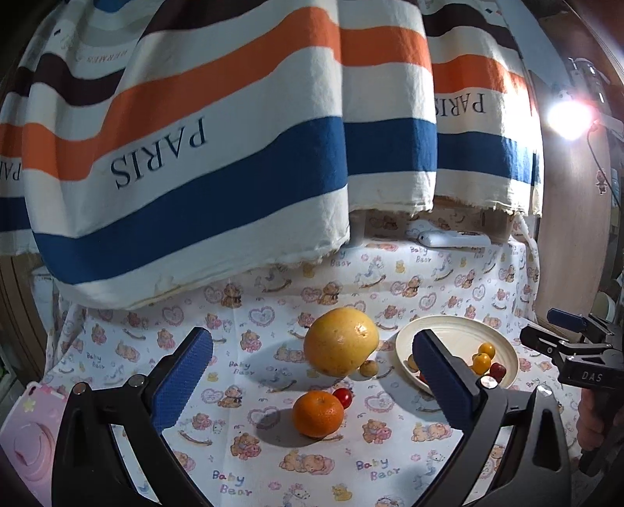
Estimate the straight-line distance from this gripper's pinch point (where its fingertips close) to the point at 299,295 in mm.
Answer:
189

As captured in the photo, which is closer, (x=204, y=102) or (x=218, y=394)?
(x=204, y=102)

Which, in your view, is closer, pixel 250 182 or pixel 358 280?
pixel 250 182

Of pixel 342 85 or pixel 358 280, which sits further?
pixel 358 280

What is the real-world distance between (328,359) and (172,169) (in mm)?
267

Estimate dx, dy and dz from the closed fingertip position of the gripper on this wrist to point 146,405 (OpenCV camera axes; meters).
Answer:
(-0.052, 0.012, -0.078)

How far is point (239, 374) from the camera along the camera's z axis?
0.916ft

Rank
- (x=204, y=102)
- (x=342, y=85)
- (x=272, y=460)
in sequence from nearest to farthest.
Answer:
(x=272, y=460) → (x=204, y=102) → (x=342, y=85)

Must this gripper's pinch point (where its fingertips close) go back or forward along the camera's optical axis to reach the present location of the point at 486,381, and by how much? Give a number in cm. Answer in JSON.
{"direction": "back", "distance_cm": 7.4}

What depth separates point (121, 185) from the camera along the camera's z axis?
0.195 m

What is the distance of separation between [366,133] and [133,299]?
0.327 meters

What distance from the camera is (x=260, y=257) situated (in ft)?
0.745

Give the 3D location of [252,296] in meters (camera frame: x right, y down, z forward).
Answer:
(-0.077, 0.048, 0.309)

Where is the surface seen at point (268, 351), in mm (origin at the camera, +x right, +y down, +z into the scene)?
(-60, 130, 322)

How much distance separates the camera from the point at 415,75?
20.2 centimetres

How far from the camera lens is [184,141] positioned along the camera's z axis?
0.677ft

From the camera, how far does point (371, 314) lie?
349mm

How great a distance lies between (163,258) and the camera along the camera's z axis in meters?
0.222

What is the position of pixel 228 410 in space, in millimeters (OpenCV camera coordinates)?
(-92, 169, 220)

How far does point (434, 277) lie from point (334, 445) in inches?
11.23

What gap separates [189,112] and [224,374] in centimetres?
32.1

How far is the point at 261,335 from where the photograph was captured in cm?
32.6

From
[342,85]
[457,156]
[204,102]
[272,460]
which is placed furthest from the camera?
[457,156]

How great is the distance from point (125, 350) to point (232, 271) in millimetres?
252

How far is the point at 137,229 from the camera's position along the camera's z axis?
0.704 feet

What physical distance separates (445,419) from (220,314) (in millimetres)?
316

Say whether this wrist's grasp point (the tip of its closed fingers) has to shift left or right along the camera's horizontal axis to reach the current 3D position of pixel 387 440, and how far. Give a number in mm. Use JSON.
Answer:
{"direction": "right", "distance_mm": 78}
